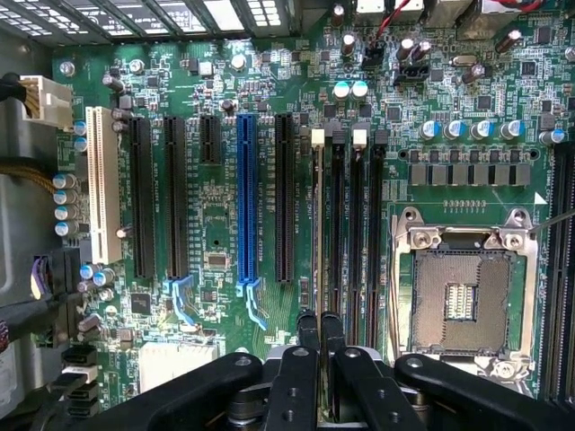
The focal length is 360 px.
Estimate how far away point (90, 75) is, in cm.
20.1
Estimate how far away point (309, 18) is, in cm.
18.7
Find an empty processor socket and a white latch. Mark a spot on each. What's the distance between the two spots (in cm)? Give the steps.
Empty processor socket: pixel (463, 291), depth ~ 19.0 cm
White latch: pixel (316, 138), depth ~ 17.4 cm
Gap in the image plane ~ 11.3 cm
Depth gap = 19.0 - 17.4 = 1.6 cm
Distance = sqrt(gap in the image plane**2 + depth gap**2) = sqrt(11.3**2 + 1.6**2) = 11.4 cm
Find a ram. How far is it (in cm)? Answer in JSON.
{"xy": [319, 225], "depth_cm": 19.2}
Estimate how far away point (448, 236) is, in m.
0.188
